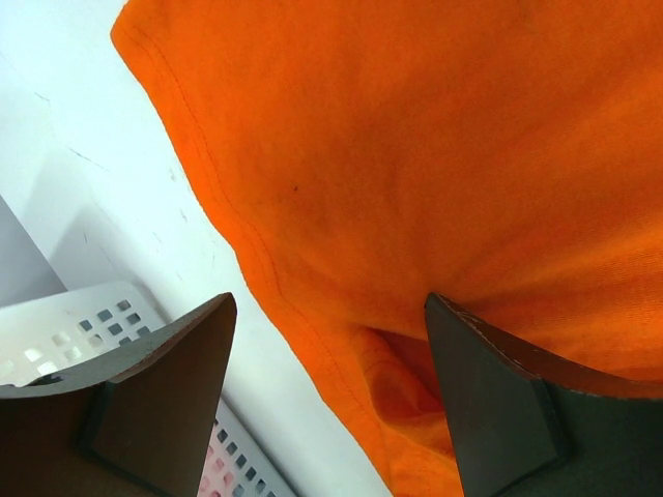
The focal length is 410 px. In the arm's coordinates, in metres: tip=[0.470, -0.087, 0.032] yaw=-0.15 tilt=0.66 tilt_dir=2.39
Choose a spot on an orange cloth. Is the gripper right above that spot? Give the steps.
Orange cloth: at (385, 152)
Spot straight below the gripper: (352, 280)
Gap right in the image ≈ 0.010 m
Gap up in the image ≈ 0.052 m
Image right, in the arm's axes = (cos(yaw), sin(yaw)) = (cos(-0.15), sin(-0.15)) = (0.989, -0.149)
Image up, in the arm's axes = (-sin(yaw), cos(yaw)) = (0.149, 0.989)
Move = gap right × image right + gap up × image up = 0.010 × (0.989, -0.149) + 0.052 × (0.149, 0.989) = (0.018, 0.050) m
Target = tip + move = (0.470, -0.087) + (0.018, 0.050) = (0.488, -0.037) m
Length of the move = √(0.018² + 0.050²) = 0.053 m
Lined up (within 0.02 m)? 0.053 ≥ 0.02, so no
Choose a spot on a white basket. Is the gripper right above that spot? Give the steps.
White basket: at (52, 333)
Spot straight below the gripper: (352, 280)
Gap right in the image ≈ -0.151 m
Gap up in the image ≈ -0.056 m
Image right, in the arm's axes = (cos(yaw), sin(yaw)) = (cos(-0.15), sin(-0.15)) = (0.989, -0.149)
Image up, in the arm's axes = (-sin(yaw), cos(yaw)) = (0.149, 0.989)
Move = gap right × image right + gap up × image up = -0.151 × (0.989, -0.149) + (-0.056) × (0.149, 0.989) = (-0.158, -0.033) m
Target = tip + move = (0.470, -0.087) + (-0.158, -0.033) = (0.312, -0.120) m
Length of the move = √((-0.158)² + (-0.033)²) = 0.161 m
Lined up (within 0.02 m)? 0.161 ≥ 0.02, so no
